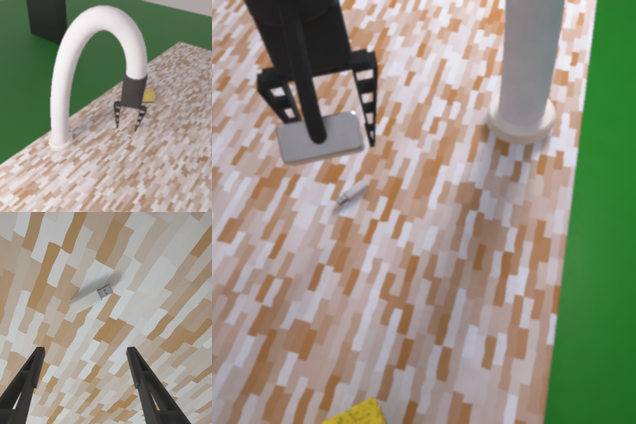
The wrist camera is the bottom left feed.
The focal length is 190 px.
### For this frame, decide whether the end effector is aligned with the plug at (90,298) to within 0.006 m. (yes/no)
no

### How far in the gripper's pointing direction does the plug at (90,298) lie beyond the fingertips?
0.057 m

